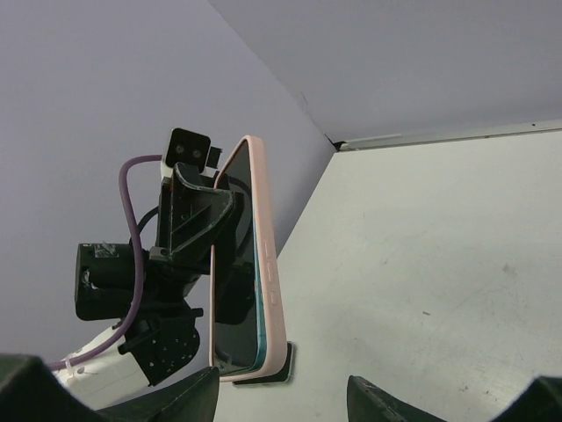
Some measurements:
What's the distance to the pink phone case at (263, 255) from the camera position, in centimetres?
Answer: approximately 18.0 cm
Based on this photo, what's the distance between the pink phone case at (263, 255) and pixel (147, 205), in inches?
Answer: approximately 22.2 in
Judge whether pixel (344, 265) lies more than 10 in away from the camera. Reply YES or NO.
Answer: YES
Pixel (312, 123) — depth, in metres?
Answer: approximately 0.933 m
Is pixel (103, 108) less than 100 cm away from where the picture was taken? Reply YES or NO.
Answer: YES
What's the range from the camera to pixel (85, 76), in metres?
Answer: approximately 0.598 m
